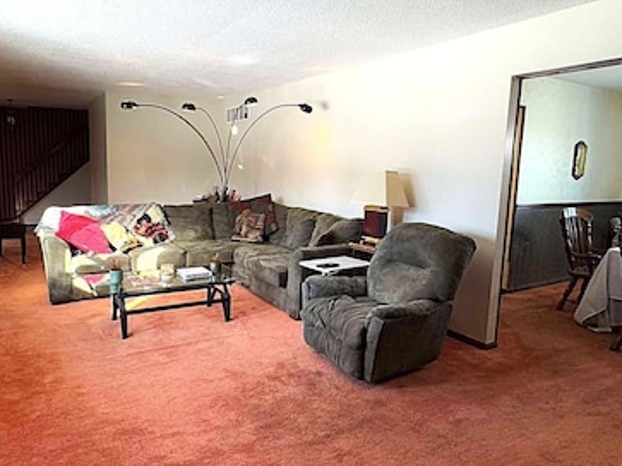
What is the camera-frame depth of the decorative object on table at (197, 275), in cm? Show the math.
Edges: (177, 275), (212, 273)
Real size across the view ≈ 30.2 cm
Apparent size = √((212 - 177)² + (275 - 273)²) = 35 px
Focal length ≈ 490 px
Depth = focal length · real size / apparent size = 490 · 30.2 / 35 = 422.8 cm
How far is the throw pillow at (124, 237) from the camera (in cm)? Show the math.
Edges: (112, 222), (128, 251)
Real size across the view ≈ 33.4 cm
Apparent size = √((128 - 112)² + (251 - 222)²) = 33 px
Depth = focal length · real size / apparent size = 490 · 33.4 / 33 = 495.9 cm
